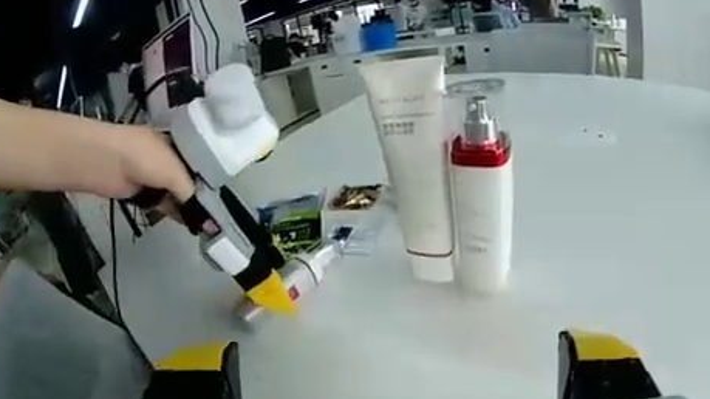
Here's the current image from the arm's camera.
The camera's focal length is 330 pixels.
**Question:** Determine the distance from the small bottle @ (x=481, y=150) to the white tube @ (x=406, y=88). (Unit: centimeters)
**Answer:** The distance is about 6.4 cm.

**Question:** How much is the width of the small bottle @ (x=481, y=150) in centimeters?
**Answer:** roughly 4.0 cm

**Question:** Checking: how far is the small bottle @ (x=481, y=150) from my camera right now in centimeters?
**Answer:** Looks like 19.8 cm.

